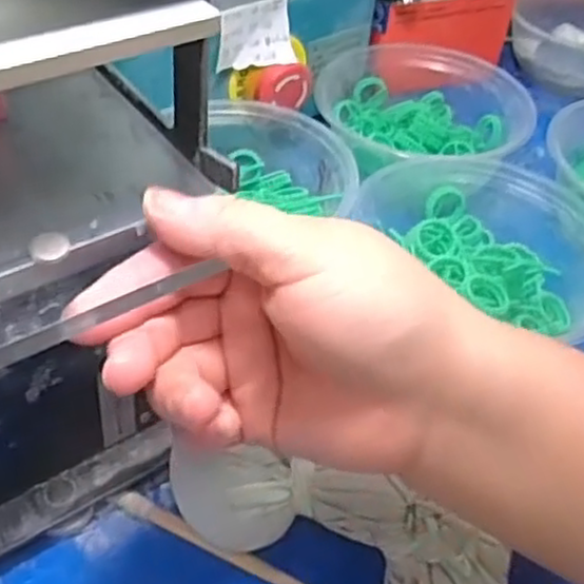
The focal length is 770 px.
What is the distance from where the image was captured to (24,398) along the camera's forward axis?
0.278m

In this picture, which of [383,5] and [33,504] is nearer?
[33,504]

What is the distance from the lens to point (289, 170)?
46.4 centimetres

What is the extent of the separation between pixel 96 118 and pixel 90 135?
1.0cm

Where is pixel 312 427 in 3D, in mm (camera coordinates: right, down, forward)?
(6, 41, 243)

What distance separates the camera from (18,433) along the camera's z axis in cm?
29.8

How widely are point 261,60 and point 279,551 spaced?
0.917ft

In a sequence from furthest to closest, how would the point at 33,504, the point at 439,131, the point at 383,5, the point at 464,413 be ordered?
the point at 383,5, the point at 439,131, the point at 33,504, the point at 464,413

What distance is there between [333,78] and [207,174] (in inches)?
10.18

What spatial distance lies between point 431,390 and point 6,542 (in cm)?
18.7

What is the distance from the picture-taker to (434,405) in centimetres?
21.9

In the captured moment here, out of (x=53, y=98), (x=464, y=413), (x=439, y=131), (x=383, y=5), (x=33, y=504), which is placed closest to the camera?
(x=464, y=413)

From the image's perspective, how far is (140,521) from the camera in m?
0.332

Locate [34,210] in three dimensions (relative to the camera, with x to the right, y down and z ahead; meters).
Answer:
(-0.081, -0.026, 0.239)

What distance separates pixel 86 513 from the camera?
0.329m

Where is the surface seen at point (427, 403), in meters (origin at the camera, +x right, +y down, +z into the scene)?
(0.038, 0.030, 0.219)

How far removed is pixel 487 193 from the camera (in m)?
0.443

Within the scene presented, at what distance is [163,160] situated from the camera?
0.265m

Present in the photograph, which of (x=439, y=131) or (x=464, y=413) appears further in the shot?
(x=439, y=131)

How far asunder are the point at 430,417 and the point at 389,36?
0.394 metres

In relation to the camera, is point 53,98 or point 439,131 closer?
point 53,98

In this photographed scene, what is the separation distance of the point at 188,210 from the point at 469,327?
0.089 meters

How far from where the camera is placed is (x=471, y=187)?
0.451m
